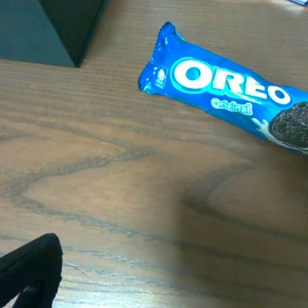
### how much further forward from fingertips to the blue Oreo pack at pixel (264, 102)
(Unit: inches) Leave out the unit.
4.6

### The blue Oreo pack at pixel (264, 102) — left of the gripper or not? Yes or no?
No

